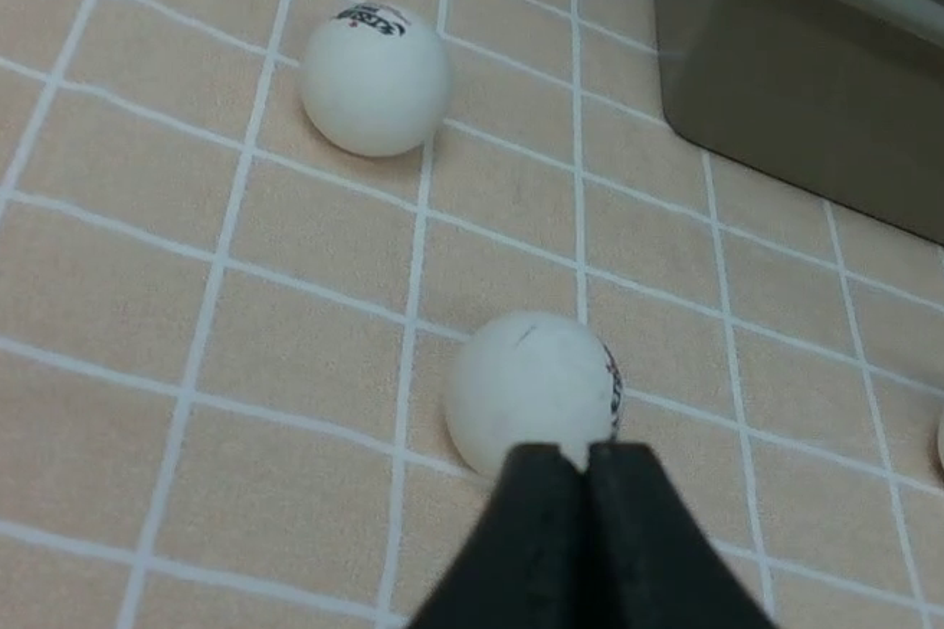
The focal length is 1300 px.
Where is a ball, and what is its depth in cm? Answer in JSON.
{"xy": [531, 389], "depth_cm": 27.4}
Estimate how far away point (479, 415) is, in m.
0.275
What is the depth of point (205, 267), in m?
0.295
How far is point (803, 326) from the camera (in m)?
0.388
